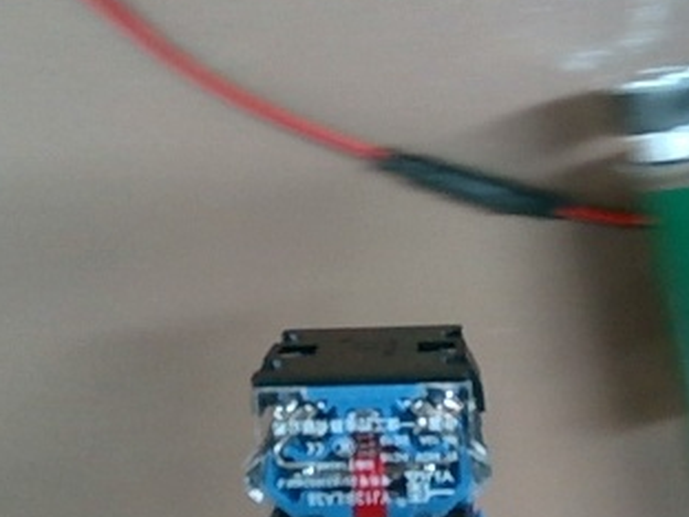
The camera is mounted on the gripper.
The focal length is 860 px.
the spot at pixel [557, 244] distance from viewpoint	27.4 cm
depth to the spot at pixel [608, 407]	28.9 cm
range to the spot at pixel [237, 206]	27.0 cm
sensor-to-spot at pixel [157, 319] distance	27.9 cm
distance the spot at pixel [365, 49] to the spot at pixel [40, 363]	14.3 cm
